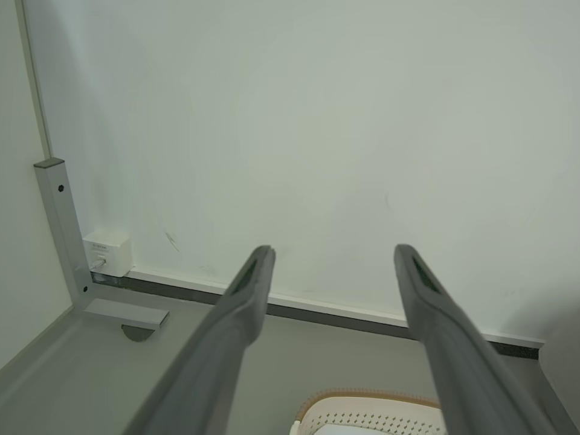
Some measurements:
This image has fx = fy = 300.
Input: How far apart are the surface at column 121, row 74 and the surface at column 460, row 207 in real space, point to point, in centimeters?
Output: Best guess: 72.1 cm.
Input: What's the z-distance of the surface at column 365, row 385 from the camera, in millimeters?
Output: It's roughly 620 mm from the lens.
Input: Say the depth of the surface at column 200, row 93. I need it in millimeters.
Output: The camera is 586 mm from the surface at column 200, row 93.
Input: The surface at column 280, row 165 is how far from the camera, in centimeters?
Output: Close to 61.6 cm.
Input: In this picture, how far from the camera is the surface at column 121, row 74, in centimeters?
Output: That's 59.7 cm.
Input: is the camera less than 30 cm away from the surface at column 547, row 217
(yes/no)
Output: no
